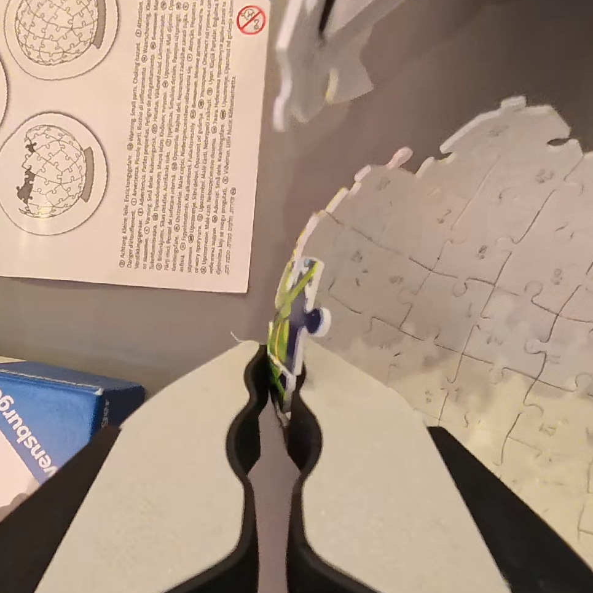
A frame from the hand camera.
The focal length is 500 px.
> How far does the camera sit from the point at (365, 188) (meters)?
0.144 meters
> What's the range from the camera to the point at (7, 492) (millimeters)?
149 millimeters
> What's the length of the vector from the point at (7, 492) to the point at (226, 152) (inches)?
6.1 inches
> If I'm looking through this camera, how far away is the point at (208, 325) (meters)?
0.206 meters
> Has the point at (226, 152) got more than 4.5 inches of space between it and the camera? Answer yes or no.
yes
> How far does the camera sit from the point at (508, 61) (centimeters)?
22.0 centimeters
